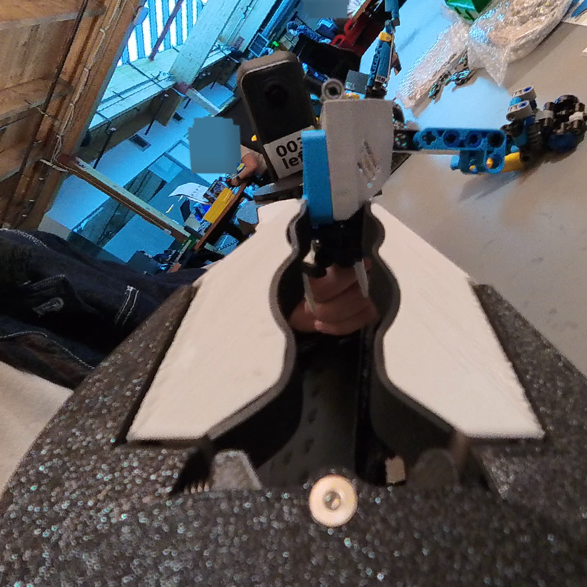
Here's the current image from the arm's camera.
Which sits in front relative to the camera, the point at x=469, y=340 or the point at x=522, y=17? Should be the point at x=469, y=340.
Which sits in front relative to the camera, the point at x=463, y=70 or the point at x=9, y=121? Should be the point at x=463, y=70.
Which sits in front relative to the camera, the point at x=442, y=399 or the point at x=427, y=135? Should be the point at x=442, y=399.
What distance separates the point at x=255, y=302 from the camera in mm? It's 92 mm away.
